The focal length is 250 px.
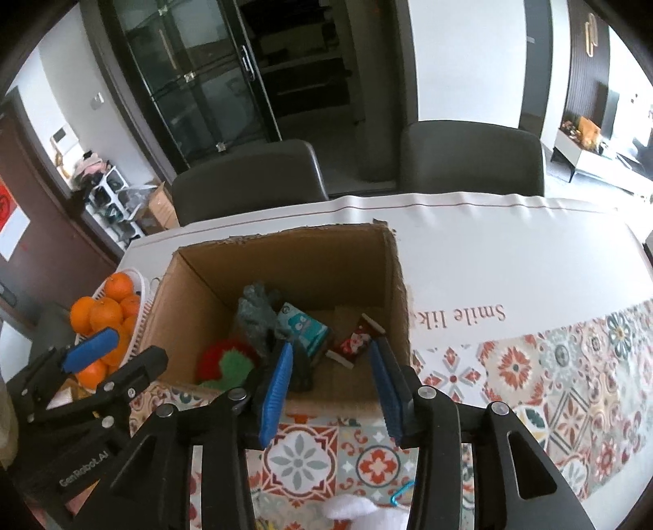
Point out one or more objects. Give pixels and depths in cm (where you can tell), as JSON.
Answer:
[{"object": "teal printed pouch", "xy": [304, 328], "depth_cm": 28.8}, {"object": "blue clip", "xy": [402, 491], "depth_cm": 19.6}, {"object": "open cardboard box", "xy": [294, 265], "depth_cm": 25.5}, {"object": "red fuzzy ball", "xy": [212, 358], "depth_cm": 24.9}, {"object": "white basket", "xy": [141, 285]}]

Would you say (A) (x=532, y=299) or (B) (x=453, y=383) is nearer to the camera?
(B) (x=453, y=383)

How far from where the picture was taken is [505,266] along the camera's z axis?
1.052 ft

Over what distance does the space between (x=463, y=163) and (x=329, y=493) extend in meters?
0.592

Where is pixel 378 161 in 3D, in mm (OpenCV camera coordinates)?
(308, -763, 1463)

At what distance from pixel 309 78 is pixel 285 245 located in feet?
9.718

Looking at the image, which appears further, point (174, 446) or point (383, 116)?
point (383, 116)

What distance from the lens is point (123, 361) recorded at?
0.265 m

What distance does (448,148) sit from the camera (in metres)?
0.416

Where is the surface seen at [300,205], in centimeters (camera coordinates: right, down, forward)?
(-5.8, -14.9, 47.7)

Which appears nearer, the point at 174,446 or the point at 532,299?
the point at 174,446

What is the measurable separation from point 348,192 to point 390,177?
30.7cm

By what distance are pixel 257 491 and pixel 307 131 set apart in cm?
271.4

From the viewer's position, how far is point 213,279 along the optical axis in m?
0.285

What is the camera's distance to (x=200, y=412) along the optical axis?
6.6cm

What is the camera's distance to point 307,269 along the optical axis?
0.260 meters

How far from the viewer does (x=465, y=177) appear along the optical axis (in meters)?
0.434

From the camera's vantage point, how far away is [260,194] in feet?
1.577
